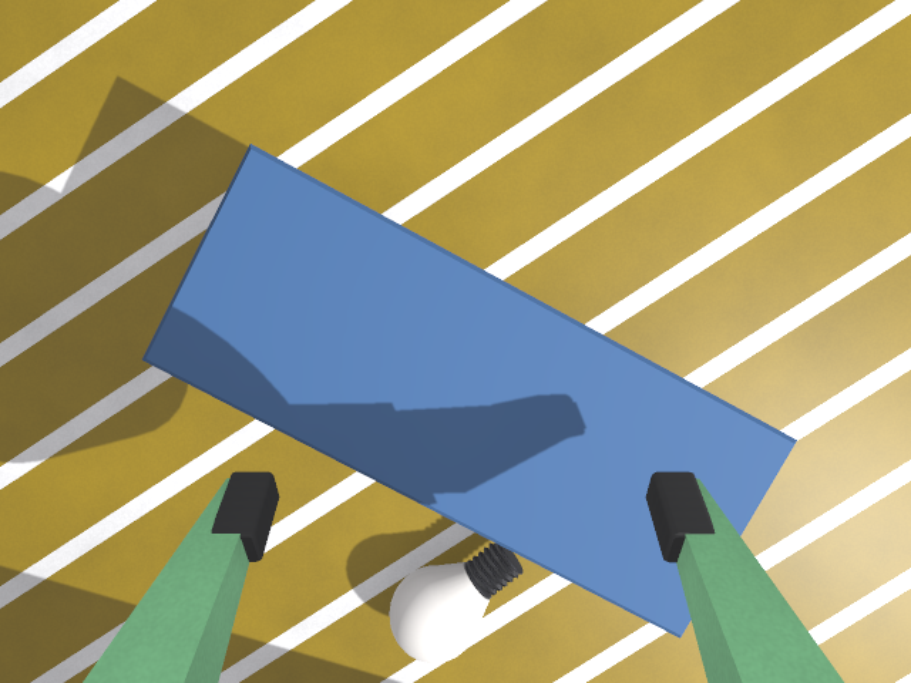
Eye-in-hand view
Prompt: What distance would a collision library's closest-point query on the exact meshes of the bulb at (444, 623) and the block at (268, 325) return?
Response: about 1.7 cm

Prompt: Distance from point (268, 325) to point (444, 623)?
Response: about 11.0 cm

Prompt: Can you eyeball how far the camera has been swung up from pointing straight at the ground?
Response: about 5°

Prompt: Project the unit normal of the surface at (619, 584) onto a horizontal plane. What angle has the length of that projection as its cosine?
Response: about 90°

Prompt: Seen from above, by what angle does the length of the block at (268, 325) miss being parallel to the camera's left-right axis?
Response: about 28°

